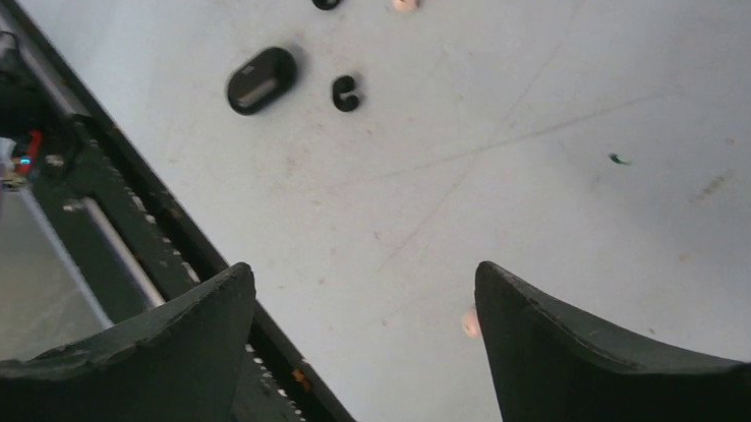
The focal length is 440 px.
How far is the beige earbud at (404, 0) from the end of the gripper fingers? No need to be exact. Around 23 cm.
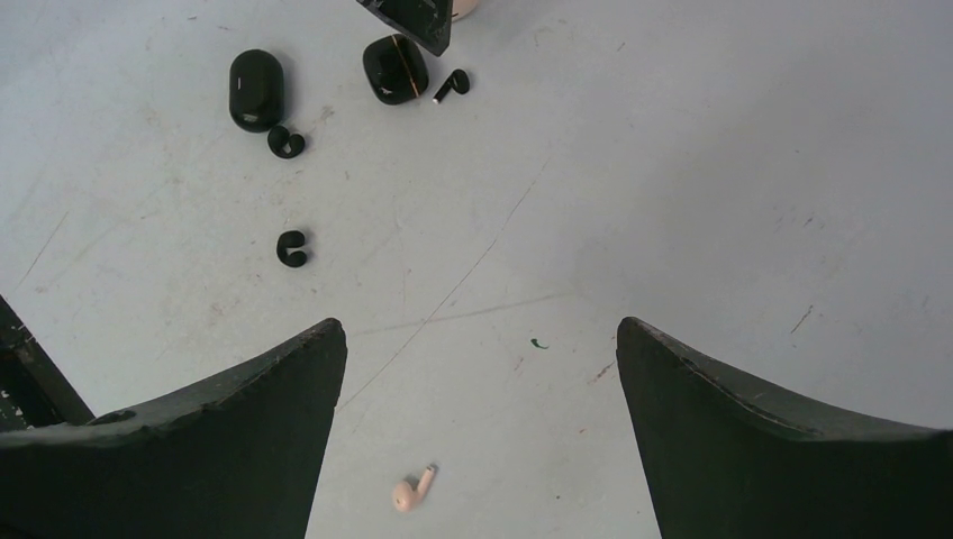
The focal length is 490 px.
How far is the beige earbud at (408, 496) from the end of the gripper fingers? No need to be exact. Around 20 cm.
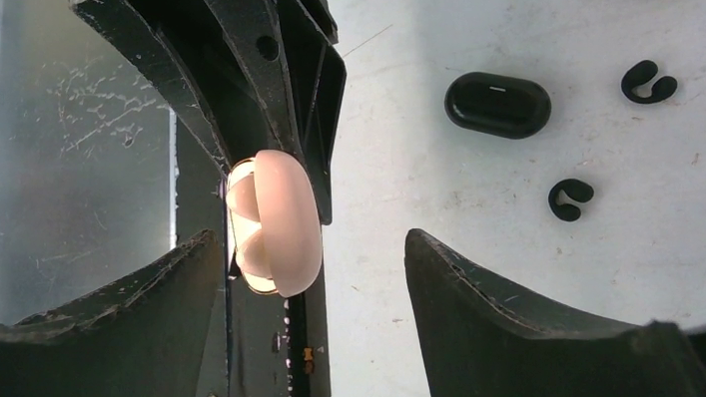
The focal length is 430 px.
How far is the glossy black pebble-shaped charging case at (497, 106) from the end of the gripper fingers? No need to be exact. Around 19 cm.
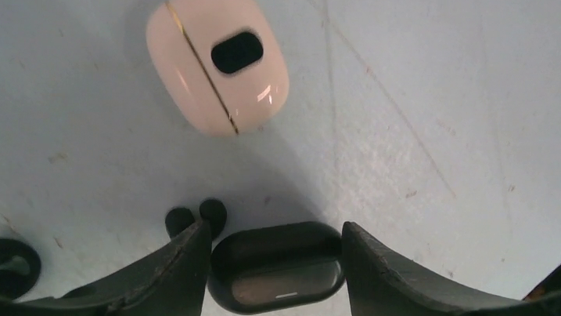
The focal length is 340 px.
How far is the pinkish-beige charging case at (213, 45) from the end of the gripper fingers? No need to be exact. Around 8 cm.
